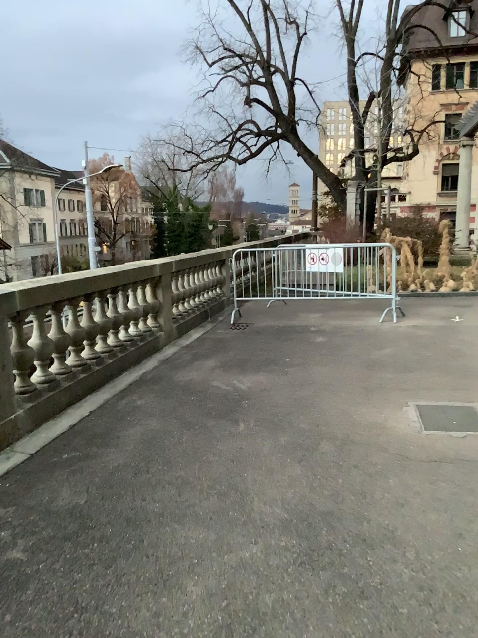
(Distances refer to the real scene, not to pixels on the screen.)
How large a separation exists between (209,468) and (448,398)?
83.6 inches

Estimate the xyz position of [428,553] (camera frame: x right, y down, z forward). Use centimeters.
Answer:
(83, 105, 230)

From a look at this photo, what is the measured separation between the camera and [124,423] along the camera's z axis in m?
4.02

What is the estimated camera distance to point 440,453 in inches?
129

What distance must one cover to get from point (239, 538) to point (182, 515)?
0.36 metres

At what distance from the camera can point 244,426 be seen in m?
3.89

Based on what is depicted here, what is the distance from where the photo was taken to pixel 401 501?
274 cm

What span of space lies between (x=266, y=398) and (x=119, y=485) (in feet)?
5.67

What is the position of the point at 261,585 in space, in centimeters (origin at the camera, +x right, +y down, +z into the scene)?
(10, 112, 216)

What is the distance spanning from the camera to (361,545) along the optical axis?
2.38 meters

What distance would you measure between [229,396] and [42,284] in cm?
180

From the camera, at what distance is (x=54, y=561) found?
2.38m

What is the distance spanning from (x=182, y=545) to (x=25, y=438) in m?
1.83

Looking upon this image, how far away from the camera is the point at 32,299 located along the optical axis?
3.98 m

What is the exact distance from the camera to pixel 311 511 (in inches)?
106

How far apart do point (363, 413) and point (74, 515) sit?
2216 mm

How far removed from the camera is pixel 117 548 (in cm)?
245

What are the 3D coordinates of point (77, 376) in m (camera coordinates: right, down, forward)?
(-1.43, 0.57, 4.72)
